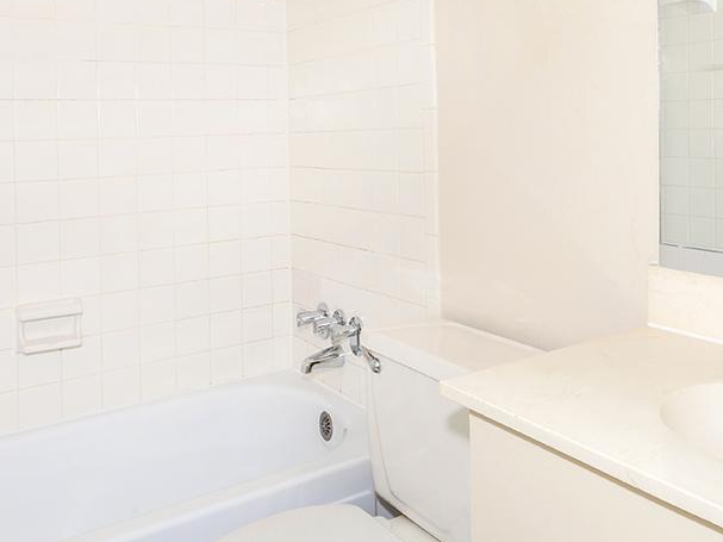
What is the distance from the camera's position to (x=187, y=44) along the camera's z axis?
2516 millimetres

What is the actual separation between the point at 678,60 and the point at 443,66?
0.69 m

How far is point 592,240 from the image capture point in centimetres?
146

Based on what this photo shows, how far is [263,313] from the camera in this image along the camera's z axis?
2735mm

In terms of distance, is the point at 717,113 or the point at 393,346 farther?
the point at 393,346

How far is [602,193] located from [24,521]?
182 cm

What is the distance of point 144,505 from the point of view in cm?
239

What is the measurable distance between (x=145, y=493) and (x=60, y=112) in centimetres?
117

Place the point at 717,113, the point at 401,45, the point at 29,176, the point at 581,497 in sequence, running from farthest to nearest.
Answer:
the point at 29,176 > the point at 401,45 > the point at 717,113 > the point at 581,497

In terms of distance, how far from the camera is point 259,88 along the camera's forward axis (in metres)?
2.64

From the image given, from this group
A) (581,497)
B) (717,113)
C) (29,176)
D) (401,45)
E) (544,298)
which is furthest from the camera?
(29,176)

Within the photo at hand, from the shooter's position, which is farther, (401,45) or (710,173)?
(401,45)

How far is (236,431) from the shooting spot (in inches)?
100

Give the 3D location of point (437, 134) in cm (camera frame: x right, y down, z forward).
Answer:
(20, -35, 188)

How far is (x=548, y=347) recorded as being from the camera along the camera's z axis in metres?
1.58

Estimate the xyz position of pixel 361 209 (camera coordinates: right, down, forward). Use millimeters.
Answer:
(7, -188, 2250)

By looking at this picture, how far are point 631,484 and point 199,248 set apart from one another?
201 cm

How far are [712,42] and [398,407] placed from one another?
3.26 feet

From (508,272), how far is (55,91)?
151cm

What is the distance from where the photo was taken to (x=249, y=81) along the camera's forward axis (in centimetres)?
262

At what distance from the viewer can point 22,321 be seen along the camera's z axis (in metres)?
2.37

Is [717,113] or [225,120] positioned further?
[225,120]

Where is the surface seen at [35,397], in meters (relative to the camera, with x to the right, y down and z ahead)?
(-0.95, 0.36, 2.42)
